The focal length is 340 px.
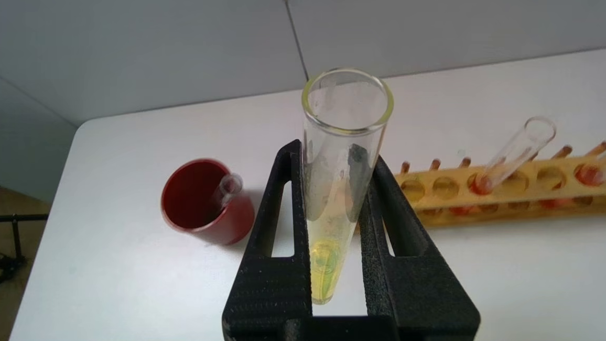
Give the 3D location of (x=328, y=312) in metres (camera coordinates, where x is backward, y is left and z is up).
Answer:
(-0.369, -0.028, -0.155)

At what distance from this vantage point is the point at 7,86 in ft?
1.558

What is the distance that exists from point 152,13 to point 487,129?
16.55 inches

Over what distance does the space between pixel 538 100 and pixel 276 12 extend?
1.128 ft

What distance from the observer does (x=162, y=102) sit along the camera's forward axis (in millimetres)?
526

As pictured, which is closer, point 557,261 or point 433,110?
point 557,261

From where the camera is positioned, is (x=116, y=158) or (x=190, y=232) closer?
(x=190, y=232)

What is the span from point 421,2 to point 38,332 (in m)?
0.602

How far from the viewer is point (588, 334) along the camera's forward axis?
31.8 cm

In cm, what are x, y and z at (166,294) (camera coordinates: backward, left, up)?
(-41.1, 16.6, -15.1)

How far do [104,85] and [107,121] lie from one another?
92mm

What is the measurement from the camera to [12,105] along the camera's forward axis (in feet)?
1.704

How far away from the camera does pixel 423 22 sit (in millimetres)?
388

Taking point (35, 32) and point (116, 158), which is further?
point (116, 158)

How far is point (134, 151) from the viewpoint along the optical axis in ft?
1.691

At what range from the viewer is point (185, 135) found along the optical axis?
509 millimetres

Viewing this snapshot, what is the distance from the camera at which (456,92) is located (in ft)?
1.486
